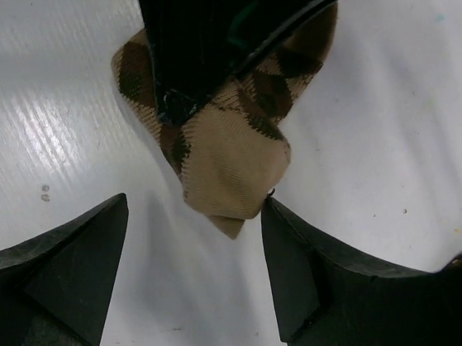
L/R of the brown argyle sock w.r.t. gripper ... right
